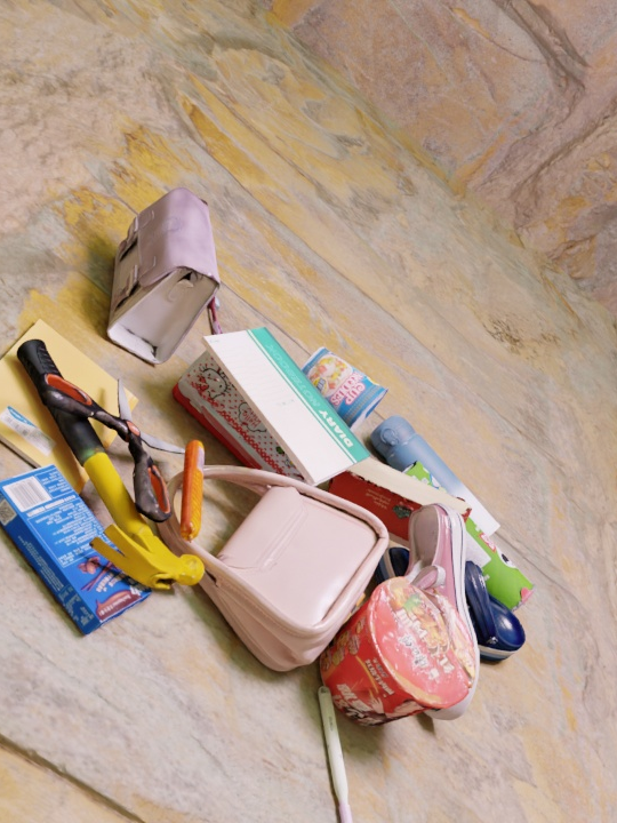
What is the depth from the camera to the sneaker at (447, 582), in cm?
116.6
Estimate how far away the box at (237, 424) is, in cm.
125.5
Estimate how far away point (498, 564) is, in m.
1.383
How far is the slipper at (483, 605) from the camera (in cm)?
128.9
